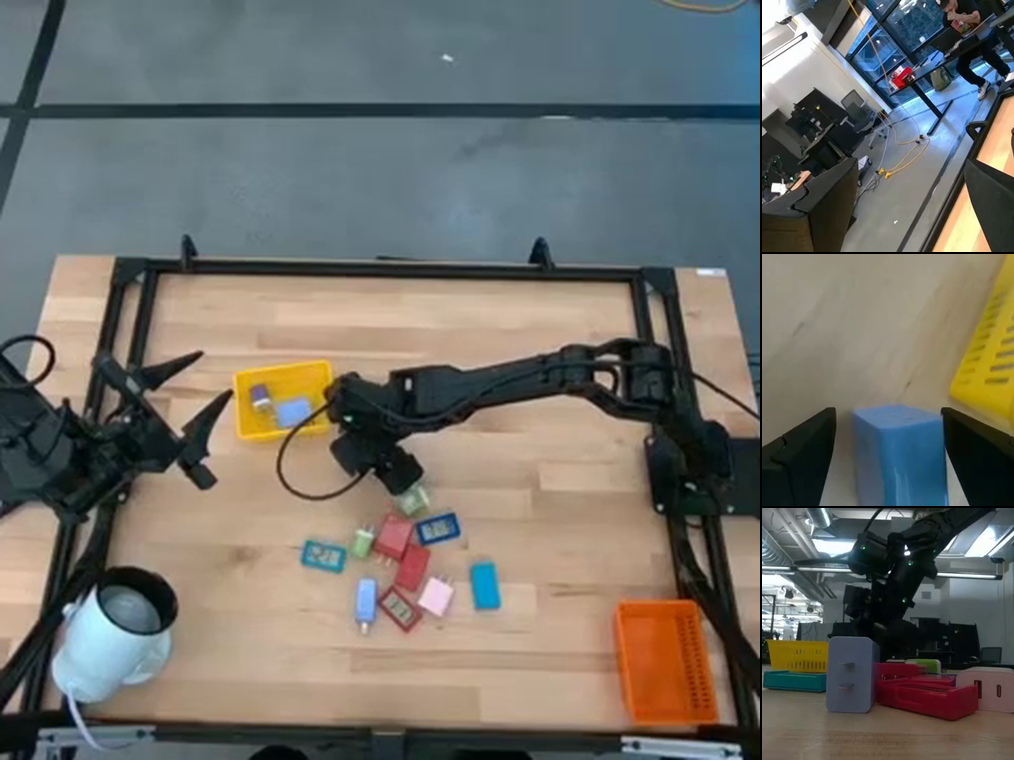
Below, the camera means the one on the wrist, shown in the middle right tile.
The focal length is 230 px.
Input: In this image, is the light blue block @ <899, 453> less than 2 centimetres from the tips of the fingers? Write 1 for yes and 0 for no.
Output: 0
